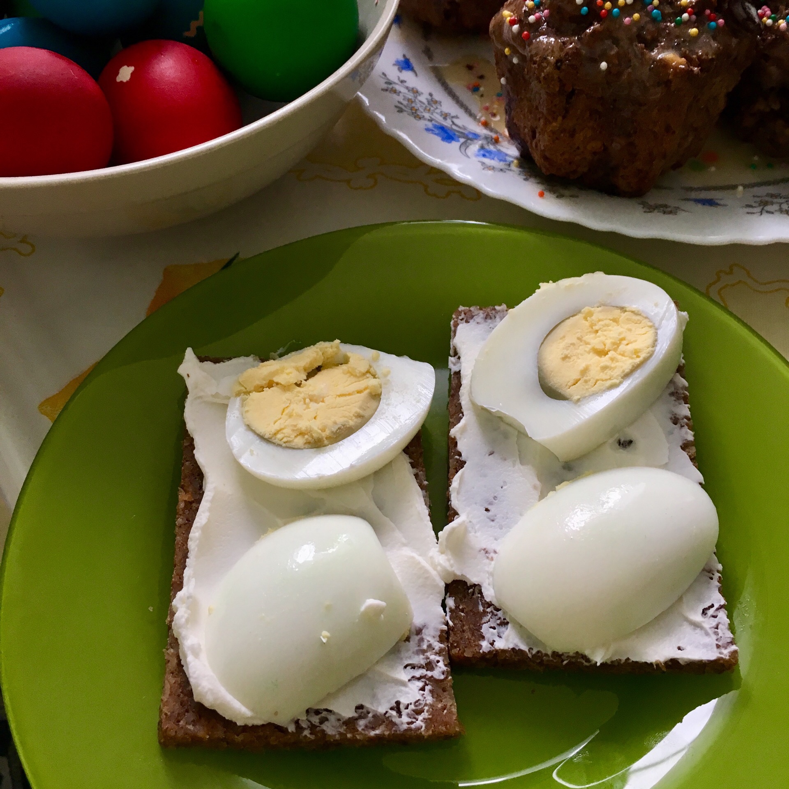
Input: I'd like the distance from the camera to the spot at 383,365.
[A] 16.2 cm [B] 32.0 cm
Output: B
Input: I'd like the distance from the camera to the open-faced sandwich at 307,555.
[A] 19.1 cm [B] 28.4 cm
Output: B
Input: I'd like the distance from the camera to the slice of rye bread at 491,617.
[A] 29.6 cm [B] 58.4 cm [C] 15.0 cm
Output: A
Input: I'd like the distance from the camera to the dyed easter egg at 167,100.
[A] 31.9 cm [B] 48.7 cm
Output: A
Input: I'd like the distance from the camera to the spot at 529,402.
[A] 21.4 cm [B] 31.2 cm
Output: B
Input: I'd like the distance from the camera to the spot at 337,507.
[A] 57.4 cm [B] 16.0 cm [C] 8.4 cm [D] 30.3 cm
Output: D
